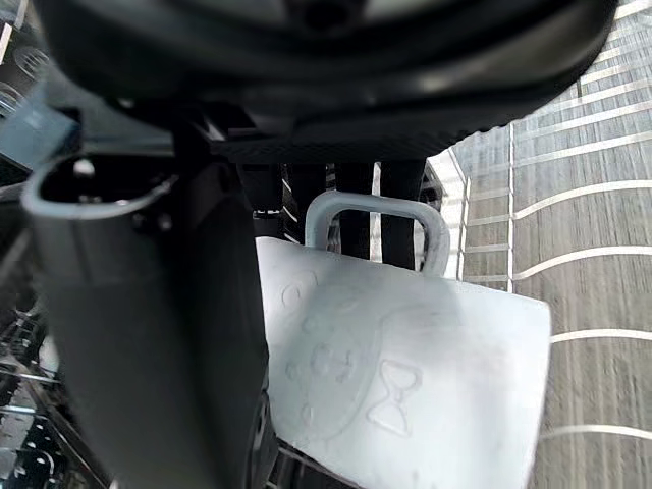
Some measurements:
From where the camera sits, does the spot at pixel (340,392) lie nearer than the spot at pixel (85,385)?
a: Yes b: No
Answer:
b
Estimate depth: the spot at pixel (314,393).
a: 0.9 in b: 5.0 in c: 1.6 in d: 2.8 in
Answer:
d
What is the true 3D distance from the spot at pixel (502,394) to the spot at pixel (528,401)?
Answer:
0.2 in
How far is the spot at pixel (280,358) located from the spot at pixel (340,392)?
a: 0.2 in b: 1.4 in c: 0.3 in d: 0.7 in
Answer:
d
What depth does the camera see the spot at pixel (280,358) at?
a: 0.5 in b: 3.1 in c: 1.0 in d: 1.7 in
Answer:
b
